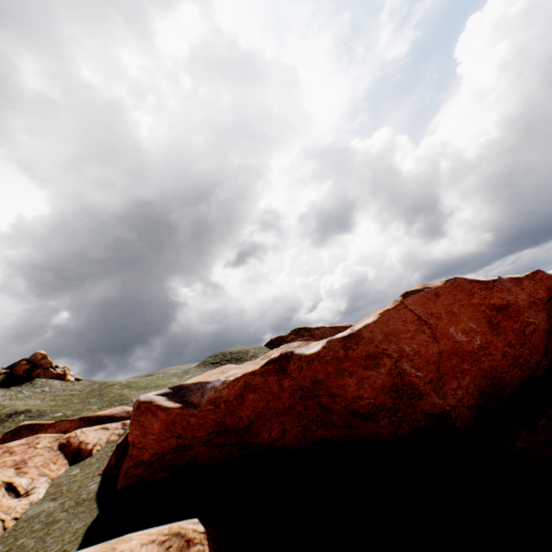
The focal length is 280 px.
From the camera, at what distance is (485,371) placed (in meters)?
17.2

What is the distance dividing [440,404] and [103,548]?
17219mm

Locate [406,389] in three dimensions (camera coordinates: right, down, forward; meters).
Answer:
(7.60, 6.60, 16.06)

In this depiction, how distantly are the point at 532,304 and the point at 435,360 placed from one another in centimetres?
1013

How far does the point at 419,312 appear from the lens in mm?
17125

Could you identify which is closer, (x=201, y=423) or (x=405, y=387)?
(x=405, y=387)

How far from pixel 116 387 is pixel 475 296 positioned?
60.5 meters

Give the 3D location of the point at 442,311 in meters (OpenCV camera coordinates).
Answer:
(10.46, 2.24, 17.30)

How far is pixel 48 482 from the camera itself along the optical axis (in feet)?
71.3

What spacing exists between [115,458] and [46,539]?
6.42 meters

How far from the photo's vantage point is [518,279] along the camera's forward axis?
21.0m

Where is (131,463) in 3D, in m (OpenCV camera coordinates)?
(-9.90, 12.86, 18.92)

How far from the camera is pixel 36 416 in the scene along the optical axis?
39.8m

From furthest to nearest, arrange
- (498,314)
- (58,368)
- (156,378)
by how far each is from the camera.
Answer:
(58,368), (156,378), (498,314)

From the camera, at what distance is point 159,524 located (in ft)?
46.4

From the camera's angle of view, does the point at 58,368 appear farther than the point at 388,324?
Yes

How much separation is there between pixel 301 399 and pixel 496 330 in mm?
13732

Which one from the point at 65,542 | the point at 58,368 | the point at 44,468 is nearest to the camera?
the point at 65,542

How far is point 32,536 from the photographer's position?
50.8ft

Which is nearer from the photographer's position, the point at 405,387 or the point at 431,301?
the point at 405,387

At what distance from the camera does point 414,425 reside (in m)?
16.6

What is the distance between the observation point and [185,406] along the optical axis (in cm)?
1838

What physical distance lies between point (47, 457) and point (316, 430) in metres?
23.5
